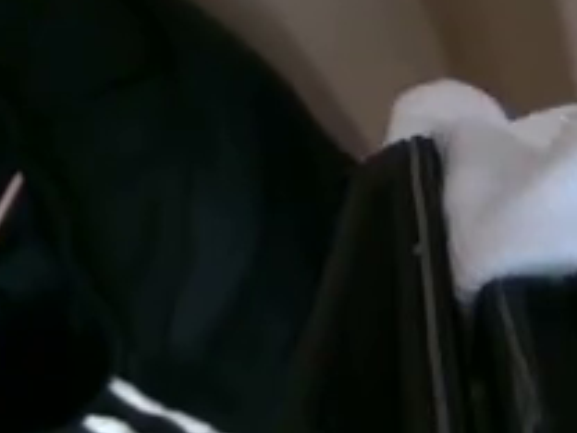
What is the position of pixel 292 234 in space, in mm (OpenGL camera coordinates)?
(4, -12, -617)

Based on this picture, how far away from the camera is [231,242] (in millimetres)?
562

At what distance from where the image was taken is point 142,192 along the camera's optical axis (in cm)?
49.1

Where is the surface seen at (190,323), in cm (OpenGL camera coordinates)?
(-5.6, -6.2, -53.0)

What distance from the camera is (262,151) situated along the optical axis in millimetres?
575

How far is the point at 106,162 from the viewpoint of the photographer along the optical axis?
46.8 centimetres

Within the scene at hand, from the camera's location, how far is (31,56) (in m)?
0.434

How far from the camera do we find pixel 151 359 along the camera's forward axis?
1.591 feet

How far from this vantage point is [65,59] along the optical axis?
1.477 ft

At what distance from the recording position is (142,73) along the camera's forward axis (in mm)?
492

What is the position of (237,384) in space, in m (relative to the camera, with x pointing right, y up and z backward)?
(-0.031, -0.107, -0.577)

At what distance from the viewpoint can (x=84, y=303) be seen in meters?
0.456
